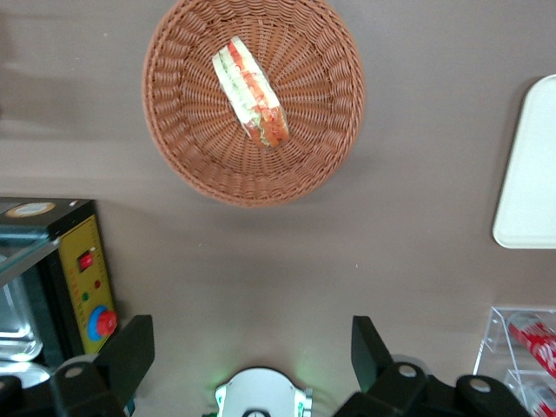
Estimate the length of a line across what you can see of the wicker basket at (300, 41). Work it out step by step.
Real span ≈ 29.1 cm
Edges: (143, 103), (363, 103)
Span in the image = 363 − 143 = 220 px
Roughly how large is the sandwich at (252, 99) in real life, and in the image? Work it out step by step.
Real span ≈ 13.5 cm
Edges: (225, 46), (276, 145)
Span in the image = √((276 − 225)² + (145 − 46)²) = 111 px
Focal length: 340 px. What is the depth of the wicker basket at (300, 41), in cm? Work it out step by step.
Distance = focal length × real span / span in the image = 340 × 29.1 / 220 = 45.0 cm
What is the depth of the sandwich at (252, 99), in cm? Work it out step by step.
Distance = focal length × real span / span in the image = 340 × 13.5 / 111 = 41.4 cm
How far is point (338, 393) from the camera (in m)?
0.695
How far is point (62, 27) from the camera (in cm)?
47.1
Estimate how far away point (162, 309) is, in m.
0.638
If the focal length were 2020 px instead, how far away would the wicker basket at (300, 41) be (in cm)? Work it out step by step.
Distance = focal length × real span / span in the image = 2020 × 29.1 / 220 = 267.2 cm
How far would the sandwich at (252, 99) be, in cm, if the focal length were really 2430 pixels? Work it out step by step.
Distance = focal length × real span / span in the image = 2430 × 13.5 / 111 = 295.5 cm
